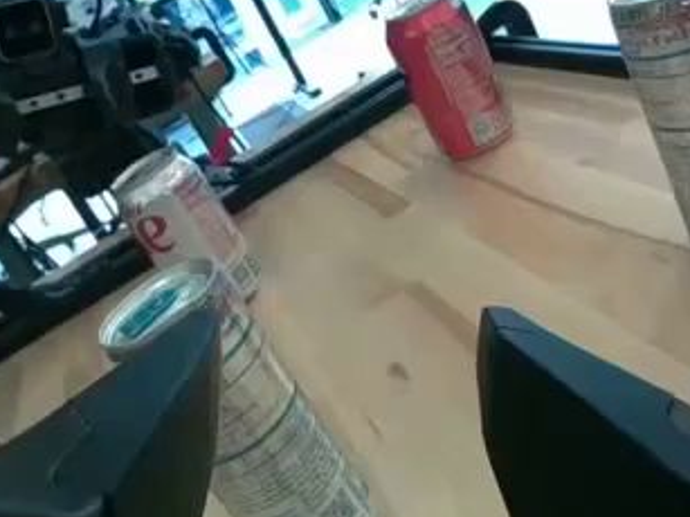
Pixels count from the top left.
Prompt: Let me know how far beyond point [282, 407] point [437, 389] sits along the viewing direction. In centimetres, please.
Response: 10.2 cm

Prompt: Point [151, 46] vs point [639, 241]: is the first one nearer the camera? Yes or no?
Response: no

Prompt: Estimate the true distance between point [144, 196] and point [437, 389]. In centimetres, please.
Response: 24.0 cm

